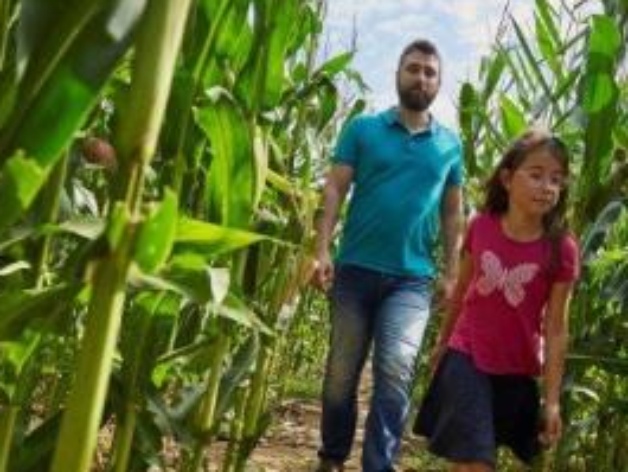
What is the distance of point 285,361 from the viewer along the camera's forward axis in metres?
4.88

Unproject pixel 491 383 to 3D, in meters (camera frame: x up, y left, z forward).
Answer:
(-0.43, -0.52, 2.50)

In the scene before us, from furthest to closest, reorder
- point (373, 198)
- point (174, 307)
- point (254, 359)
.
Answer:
point (373, 198) > point (254, 359) > point (174, 307)

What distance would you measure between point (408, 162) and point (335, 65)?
3.07ft

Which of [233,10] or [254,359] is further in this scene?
[254,359]

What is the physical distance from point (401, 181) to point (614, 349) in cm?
117

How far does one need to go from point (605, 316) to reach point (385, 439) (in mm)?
866

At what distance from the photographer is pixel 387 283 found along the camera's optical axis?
334cm

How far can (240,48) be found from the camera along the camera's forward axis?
172 centimetres

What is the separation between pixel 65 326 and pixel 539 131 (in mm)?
1500

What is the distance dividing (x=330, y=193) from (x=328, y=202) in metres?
0.06

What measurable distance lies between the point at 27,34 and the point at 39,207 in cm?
51

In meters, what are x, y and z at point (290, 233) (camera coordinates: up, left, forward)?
(0.00, 0.05, 2.19)

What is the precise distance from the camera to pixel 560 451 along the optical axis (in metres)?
2.44

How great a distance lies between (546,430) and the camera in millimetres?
2297

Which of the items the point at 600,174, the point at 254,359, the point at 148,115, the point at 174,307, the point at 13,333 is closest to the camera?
the point at 148,115

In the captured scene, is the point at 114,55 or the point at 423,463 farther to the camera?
the point at 423,463

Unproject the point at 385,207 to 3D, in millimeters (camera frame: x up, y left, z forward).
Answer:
(106, -276, 3308)

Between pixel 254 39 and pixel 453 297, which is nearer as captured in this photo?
pixel 254 39

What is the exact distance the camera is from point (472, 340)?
2.49 metres

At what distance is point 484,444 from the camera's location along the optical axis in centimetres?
230

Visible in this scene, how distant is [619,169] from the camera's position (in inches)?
90.1

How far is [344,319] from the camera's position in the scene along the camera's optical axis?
11.1 ft
